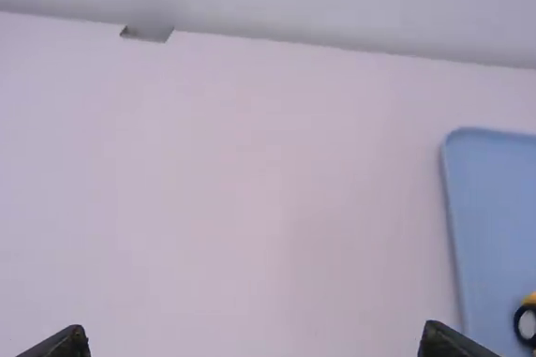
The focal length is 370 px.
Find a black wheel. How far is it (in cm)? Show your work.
Location: (528, 319)
Endpoints: (530, 304), (530, 347)
Span in the image = 347 − 304 = 43 px
True span ≈ 2.8 cm
Distance from the camera = focal length × true span / span in the image = 370 × 2.8 / 43 = 24.1 cm
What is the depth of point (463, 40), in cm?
44.9
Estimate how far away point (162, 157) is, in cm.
34.5
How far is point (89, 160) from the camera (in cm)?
34.3
